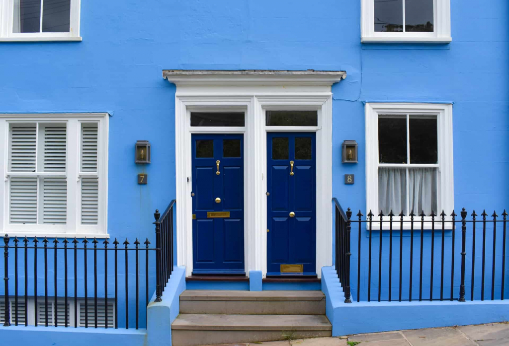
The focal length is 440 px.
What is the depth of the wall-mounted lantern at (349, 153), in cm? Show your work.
Edges: (349, 140), (349, 163)
Actual size ≈ 30.8 cm
Apparent size = 163 - 140 = 23 px
Depth = focal length * actual size / apparent size = 440 * 30.8 / 23 = 589.2 cm
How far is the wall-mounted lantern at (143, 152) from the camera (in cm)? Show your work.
Edges: (142, 140), (142, 163)
Actual size ≈ 31.3 cm
Apparent size = 163 - 140 = 23 px
Depth = focal length * actual size / apparent size = 440 * 31.3 / 23 = 598.8 cm
